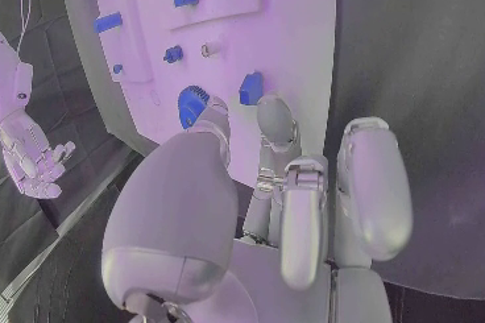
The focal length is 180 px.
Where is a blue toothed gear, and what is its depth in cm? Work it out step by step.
Location: (193, 99)
Edges: (179, 119), (201, 89)
Apparent size = sqrt((201 - 179)^2 + (119 - 89)^2) = 37 px
Physical size ≈ 4.4 cm
Depth = focal length * physical size / apparent size = 180 * 4.4 / 37 = 21.4 cm
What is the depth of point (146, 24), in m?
0.196
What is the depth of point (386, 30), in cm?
8.1
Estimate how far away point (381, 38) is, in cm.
8.5
